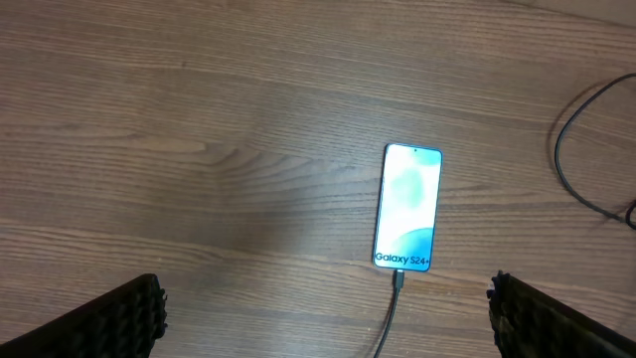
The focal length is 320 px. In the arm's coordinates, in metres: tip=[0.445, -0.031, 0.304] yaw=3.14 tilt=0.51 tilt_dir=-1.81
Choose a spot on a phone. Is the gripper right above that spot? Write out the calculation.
Phone: at (411, 175)
Spot straight below the gripper: (285, 217)
Gap right in the picture ≈ 0.160 m
Gap up in the picture ≈ 0.053 m
Picture right, in the arm's axes = (cos(yaw), sin(yaw)) = (cos(3.14), sin(3.14)) = (-1.000, 0.002)
Picture up, in the arm's axes = (-sin(yaw), cos(yaw)) = (-0.002, -1.000)
Move = gap right × picture right + gap up × picture up = 0.160 × (-1.000, 0.002) + 0.053 × (-0.002, -1.000) = (-0.160, -0.053) m
Goal = tip + move = (0.445, -0.031) + (-0.160, -0.053) = (0.285, -0.084) m
Length of the move = √((-0.160)² + (-0.053)²) = 0.169 m
Lined up (within 0.02 m)? 0.169 ≥ 0.02, so no
